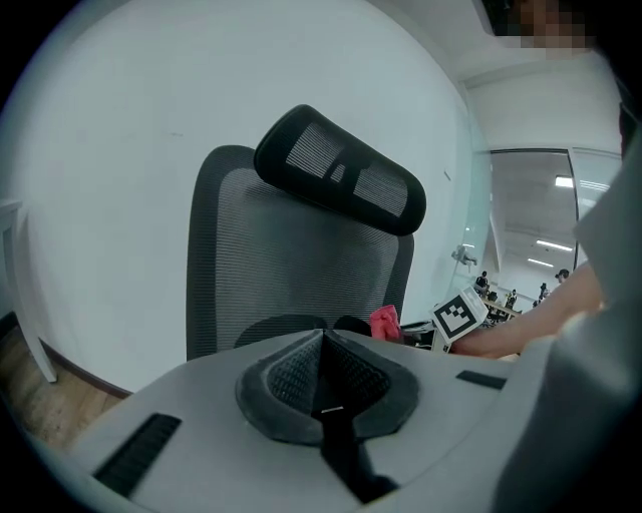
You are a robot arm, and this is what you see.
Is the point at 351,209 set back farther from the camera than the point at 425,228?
no
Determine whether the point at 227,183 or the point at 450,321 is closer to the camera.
the point at 450,321
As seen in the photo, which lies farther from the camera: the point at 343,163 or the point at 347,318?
the point at 347,318
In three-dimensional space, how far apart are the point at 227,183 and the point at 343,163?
21.1 centimetres
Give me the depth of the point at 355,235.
32.3 centimetres
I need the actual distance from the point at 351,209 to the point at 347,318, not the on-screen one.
22.5 centimetres
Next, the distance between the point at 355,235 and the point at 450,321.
24.0 centimetres
